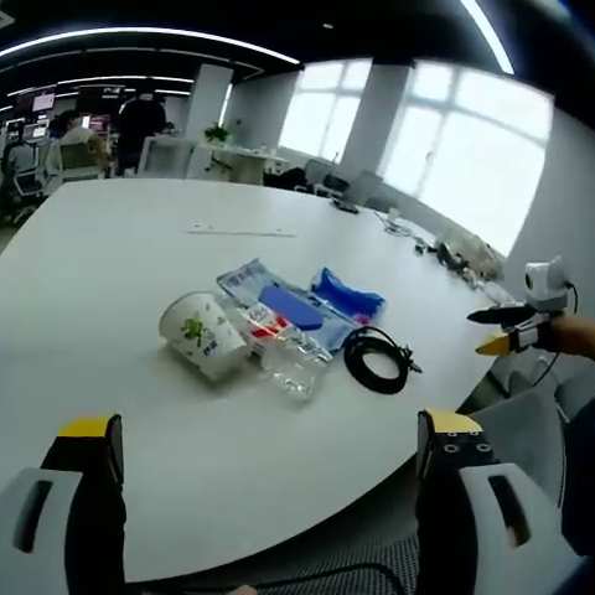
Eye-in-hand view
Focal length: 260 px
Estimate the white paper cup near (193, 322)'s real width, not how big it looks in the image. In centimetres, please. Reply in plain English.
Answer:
To fit around the white paper cup near (193, 322), the fingers should spread 6 cm.
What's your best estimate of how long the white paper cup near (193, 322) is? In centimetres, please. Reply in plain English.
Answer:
The length of the white paper cup near (193, 322) is about 9 cm.
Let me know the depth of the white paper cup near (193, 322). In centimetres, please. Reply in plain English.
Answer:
The distance from the camera to the white paper cup near (193, 322) comes out to 26 cm.
